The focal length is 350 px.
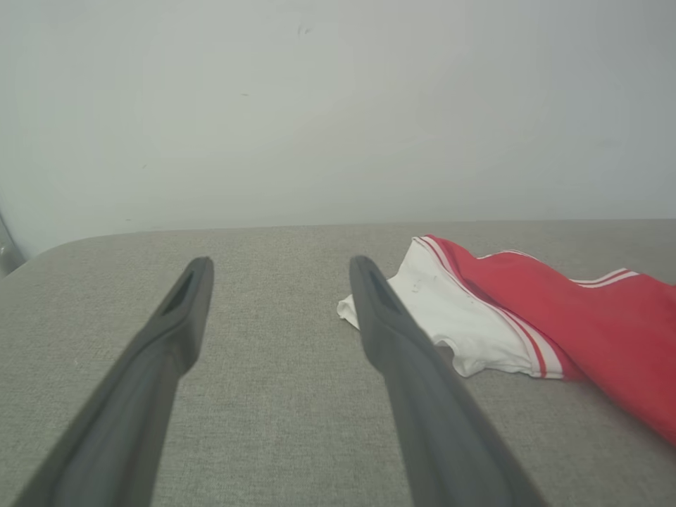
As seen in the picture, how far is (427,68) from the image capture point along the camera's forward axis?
0.575m

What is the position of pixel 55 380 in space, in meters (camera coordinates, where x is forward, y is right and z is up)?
(0.234, -0.214, -0.098)

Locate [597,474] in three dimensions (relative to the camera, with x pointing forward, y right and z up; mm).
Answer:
(206, 145, -124)

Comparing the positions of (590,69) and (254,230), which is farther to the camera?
(590,69)

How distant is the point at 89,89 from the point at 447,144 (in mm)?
645

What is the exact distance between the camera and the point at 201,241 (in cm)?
44.1

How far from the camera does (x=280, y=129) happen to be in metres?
0.603

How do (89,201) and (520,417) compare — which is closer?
(520,417)

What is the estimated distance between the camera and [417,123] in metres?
0.619

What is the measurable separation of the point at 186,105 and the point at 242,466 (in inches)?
22.64

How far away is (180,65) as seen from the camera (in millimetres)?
534

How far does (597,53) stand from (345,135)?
1.412ft

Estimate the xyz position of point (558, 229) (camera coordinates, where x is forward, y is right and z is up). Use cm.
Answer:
(47.8, 28.5, 3.1)

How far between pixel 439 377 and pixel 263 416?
186 millimetres

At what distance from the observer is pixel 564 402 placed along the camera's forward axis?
0.795 ft

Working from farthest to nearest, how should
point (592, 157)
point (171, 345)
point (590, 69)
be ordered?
point (592, 157), point (590, 69), point (171, 345)

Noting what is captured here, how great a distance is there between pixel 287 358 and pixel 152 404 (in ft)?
0.675

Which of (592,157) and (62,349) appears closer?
(62,349)

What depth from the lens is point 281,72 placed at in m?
0.556

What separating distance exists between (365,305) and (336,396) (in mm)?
170

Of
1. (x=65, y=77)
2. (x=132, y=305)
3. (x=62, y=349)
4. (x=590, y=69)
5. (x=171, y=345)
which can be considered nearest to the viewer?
(x=171, y=345)

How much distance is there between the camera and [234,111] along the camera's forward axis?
57.9cm

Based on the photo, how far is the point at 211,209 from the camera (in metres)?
0.670
